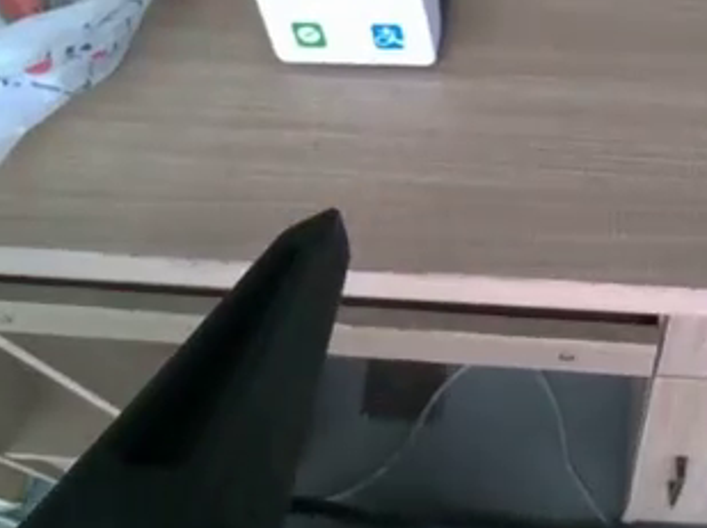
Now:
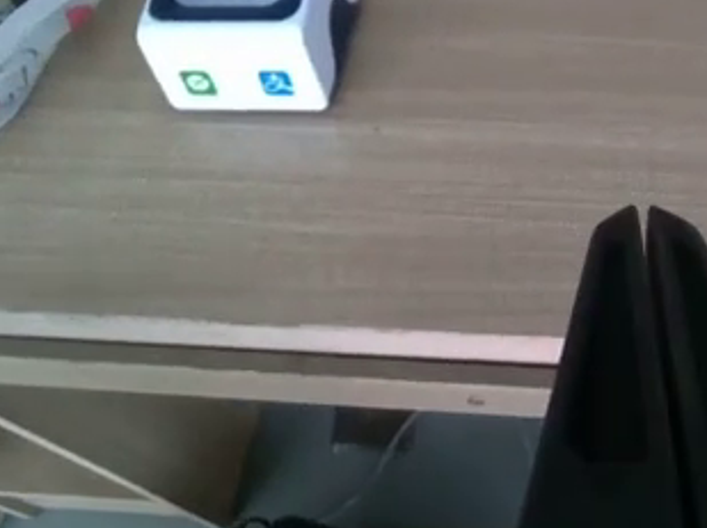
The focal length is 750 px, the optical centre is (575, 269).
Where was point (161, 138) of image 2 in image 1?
[269, 90]
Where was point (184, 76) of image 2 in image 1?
[295, 28]
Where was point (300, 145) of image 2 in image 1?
[409, 99]
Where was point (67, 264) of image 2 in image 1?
[186, 211]
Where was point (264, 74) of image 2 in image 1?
[376, 27]
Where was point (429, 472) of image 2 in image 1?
[462, 442]
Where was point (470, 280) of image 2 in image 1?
[590, 232]
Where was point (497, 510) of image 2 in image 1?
[531, 480]
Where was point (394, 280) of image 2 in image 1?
[515, 231]
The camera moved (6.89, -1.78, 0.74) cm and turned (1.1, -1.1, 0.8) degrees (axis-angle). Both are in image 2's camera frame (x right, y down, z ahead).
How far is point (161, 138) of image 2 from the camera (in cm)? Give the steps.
Same point in image 1: (269, 90)
Lens distortion: small
With the camera's turn undone = (269, 90) rotated by (-1.1, 1.1, -0.8) degrees = (285, 111)
Disparity in x = 285 - 161 = 124 px
Pixels from centre = 285 - 575 = -290 px
Depth = (focal length × move right - pixels from centre × move ahead) / disparity = (750 × 6.89 - (-290) × 0.74) / 124 = (5167.5 - (-214.6)) / 124 = 5382.1 / 124 = 43.4 cm
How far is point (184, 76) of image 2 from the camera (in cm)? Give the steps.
Same point in image 1: (295, 28)
Lens distortion: small
With the camera's turn undone = (295, 28) rotated by (-1.1, 1.1, -0.8) degrees = (310, 49)
Disparity in x = 310 - 184 = 126 px
Pixels from centre = 310 - 575 = -265 px
Depth = (focal length × move right - pixels from centre × move ahead) / disparity = (750 × 6.89 - (-265) × 0.74) / 126 = (5167.5 - (-196.1)) / 126 = 5363.6 / 126 = 42.6 cm
